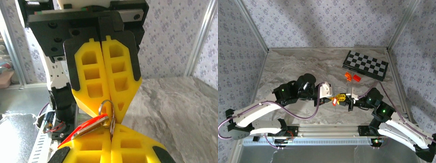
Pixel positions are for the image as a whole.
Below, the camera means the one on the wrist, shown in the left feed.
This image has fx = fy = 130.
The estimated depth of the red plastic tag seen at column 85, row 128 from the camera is 7 cm.
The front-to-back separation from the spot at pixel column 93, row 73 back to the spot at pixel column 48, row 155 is 28 cm.
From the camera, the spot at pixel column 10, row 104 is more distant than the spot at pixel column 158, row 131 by 11 cm.
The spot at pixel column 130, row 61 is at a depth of 10 cm.
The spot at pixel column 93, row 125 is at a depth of 8 cm.
